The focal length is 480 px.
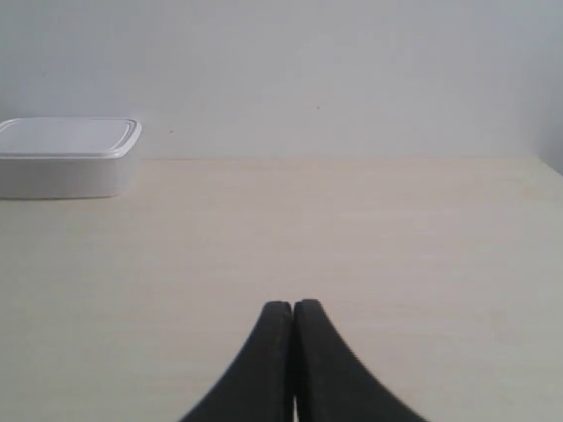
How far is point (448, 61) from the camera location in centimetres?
65.9

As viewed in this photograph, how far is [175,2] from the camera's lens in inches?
23.86

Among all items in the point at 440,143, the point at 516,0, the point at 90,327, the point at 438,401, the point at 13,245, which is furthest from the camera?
the point at 440,143

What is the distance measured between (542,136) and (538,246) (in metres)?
0.278

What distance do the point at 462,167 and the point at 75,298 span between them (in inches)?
21.09

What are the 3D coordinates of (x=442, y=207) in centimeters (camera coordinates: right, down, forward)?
(19.7, -0.5, 59.4)

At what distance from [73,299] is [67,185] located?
20.3 centimetres

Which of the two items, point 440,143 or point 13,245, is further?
point 440,143

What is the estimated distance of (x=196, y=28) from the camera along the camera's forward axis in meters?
0.623

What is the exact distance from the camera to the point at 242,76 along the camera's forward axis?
657 millimetres

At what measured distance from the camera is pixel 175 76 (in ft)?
2.144

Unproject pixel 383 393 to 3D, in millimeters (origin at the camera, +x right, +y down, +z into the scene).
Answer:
(16, 29, 78)

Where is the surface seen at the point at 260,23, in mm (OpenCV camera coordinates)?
(-27, -242, 623)

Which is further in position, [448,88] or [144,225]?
[448,88]

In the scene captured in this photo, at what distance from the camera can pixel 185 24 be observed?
62.0 cm

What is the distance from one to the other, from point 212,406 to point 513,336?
1.282 ft

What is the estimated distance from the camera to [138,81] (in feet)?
2.148

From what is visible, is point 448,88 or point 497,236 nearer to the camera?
point 497,236

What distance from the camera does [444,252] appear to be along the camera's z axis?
508mm

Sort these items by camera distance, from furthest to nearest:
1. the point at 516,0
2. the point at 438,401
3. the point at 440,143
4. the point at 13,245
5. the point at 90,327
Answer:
the point at 440,143 > the point at 516,0 > the point at 13,245 > the point at 90,327 > the point at 438,401

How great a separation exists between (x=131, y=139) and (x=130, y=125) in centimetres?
4.9

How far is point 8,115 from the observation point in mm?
670

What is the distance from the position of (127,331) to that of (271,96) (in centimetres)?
39.0
